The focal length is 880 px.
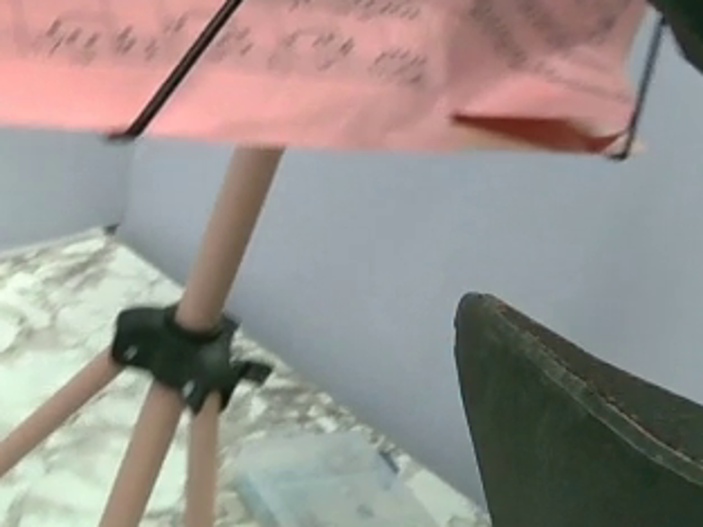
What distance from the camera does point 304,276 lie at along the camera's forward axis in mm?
973

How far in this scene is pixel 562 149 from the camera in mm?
365

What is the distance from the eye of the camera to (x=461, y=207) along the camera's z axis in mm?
869

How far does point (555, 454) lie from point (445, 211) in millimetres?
774

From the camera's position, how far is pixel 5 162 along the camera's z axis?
88.0cm

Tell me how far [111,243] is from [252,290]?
0.18m

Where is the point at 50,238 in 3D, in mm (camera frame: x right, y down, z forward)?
(-349, -28, 991)

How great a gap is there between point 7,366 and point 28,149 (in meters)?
0.25

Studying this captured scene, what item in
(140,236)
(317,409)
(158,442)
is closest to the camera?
(158,442)

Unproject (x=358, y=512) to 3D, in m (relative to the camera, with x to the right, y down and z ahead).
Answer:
(0.004, 0.208, 0.759)

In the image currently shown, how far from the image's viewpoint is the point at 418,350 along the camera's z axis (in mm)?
922

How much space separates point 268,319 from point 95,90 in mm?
828

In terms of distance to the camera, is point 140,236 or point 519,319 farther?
point 140,236

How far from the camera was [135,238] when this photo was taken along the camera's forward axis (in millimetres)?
1087

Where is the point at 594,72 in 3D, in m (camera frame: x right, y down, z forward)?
(0.109, -0.087, 0.411)

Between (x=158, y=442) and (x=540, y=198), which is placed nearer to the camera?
(x=158, y=442)

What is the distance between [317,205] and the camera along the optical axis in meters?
0.95

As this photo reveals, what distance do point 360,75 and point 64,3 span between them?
0.324ft

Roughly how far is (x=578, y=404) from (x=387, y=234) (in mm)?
812

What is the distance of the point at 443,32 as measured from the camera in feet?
0.98

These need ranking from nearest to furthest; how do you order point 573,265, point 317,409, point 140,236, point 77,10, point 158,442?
point 77,10, point 158,442, point 573,265, point 317,409, point 140,236

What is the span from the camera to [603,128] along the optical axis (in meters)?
0.37

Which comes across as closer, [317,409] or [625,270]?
[625,270]
